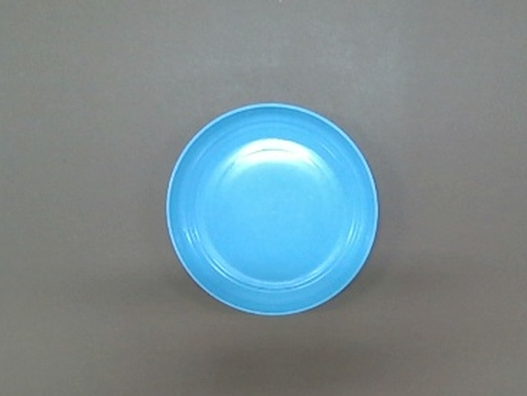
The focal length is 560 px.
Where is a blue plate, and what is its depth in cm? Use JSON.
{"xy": [272, 211], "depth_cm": 53.7}
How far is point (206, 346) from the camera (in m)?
0.572
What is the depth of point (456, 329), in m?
0.573
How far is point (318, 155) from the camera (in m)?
0.527
